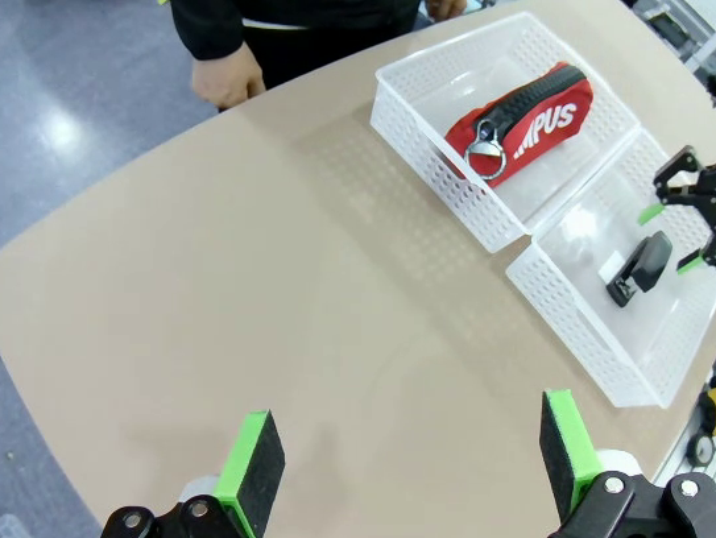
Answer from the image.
Depth of the red pouch @ (520, 121) from the viewer?
Answer: 43.8 centimetres
How far off is the spot at (326, 485) from whoever took this picture?
Answer: 36.1 centimetres
How much distance separates the camera from the spot at (694, 377)?
Answer: 48.8 centimetres
camera distance: the spot at (441, 38) less than the spot at (252, 190)?
Answer: no
Depth estimate for the spot at (646, 77), please.
Answer: 70.6 centimetres
Which lies at the greater depth: the spot at (499, 305) or the spot at (463, 458)?
Answer: the spot at (499, 305)
So how far is the spot at (252, 190) from the spot at (646, 77)?
Answer: 72.7 centimetres
Compute the norm of the vector from the spot at (463, 458) to the red pouch @ (520, 121).
Answer: 32.2 centimetres
